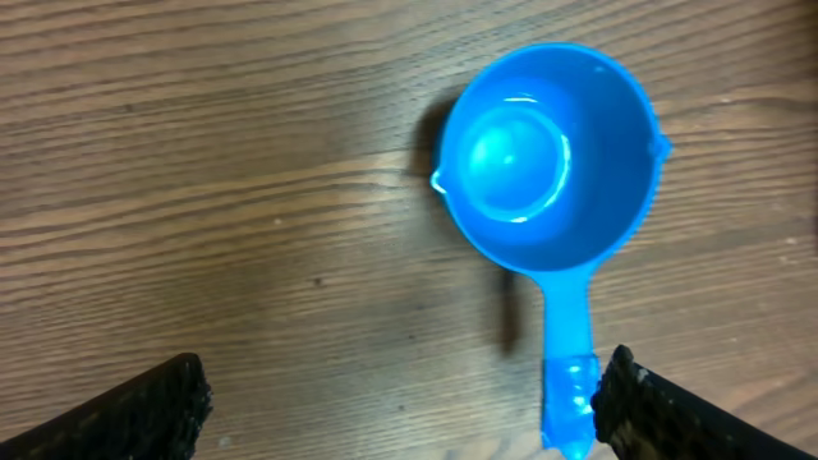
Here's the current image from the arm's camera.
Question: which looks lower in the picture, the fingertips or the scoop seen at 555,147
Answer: the fingertips

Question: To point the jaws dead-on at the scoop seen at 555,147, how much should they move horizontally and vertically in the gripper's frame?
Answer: 69 millimeters to the right and 21 millimeters up

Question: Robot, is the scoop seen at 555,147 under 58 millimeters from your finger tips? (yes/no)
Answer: no

